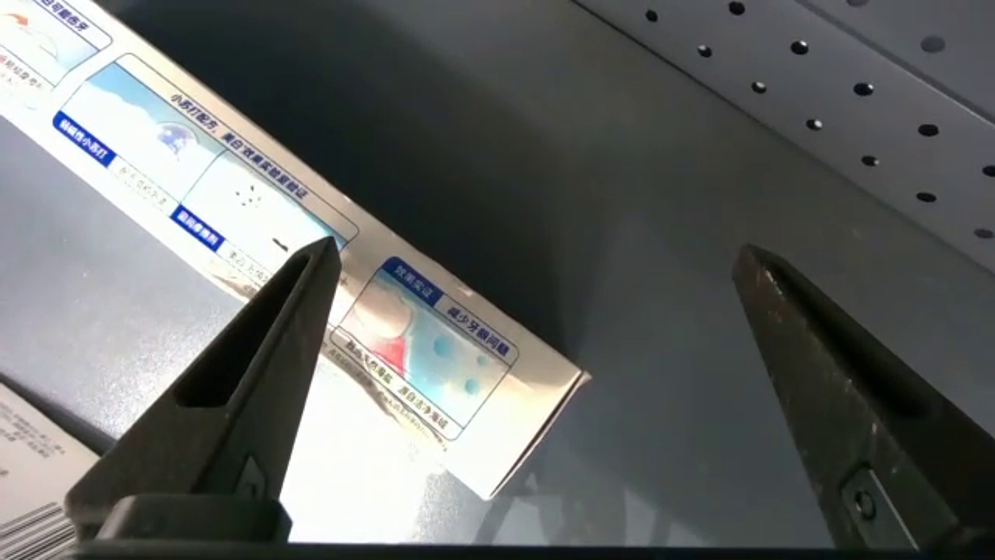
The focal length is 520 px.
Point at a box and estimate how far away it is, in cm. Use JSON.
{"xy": [454, 372], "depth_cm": 13.0}
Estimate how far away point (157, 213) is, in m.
0.139
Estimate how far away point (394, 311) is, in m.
0.133
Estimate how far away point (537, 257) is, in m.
0.195
